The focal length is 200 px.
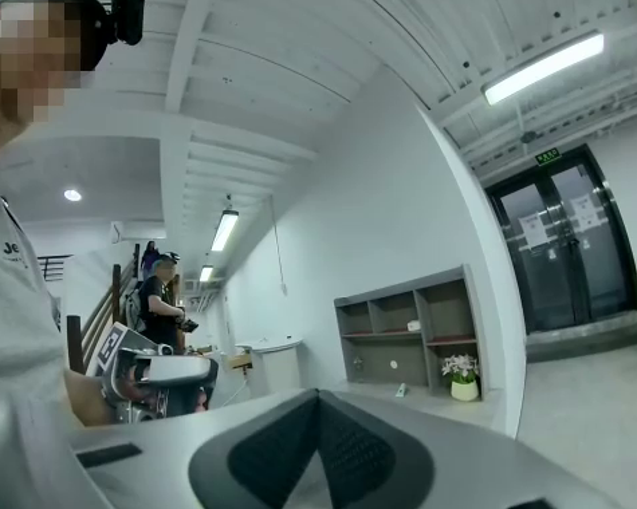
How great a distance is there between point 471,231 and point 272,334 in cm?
239.0

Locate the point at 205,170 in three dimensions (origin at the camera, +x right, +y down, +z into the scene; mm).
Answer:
(-1154, -891, 1887)

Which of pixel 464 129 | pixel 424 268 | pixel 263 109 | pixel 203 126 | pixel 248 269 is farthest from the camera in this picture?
pixel 248 269

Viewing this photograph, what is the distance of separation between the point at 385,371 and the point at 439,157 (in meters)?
1.30

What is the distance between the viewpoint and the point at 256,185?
2.31 meters

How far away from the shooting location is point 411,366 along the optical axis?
0.98 metres

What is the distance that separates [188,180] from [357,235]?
1.87 meters

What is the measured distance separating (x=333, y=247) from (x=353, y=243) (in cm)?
21.5

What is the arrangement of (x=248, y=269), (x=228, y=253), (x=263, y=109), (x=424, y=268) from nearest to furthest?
(x=424, y=268)
(x=263, y=109)
(x=248, y=269)
(x=228, y=253)

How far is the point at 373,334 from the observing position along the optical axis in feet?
3.54

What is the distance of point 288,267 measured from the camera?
215.2 cm

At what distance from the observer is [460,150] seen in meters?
2.08

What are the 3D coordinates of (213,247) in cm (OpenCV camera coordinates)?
(-153.2, -13.4, 277.3)

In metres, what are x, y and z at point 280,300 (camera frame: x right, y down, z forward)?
(-0.441, 0.535, 2.272)

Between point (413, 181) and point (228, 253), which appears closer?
point (413, 181)

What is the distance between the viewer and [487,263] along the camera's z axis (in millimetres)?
751

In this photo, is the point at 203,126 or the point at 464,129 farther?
the point at 464,129

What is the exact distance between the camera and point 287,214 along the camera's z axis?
2.20 metres

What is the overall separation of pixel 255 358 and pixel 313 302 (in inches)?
28.25

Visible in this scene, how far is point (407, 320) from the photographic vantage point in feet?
3.45

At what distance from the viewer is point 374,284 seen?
1.26 m

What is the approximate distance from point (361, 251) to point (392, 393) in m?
0.91

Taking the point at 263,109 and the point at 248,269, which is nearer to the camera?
the point at 263,109
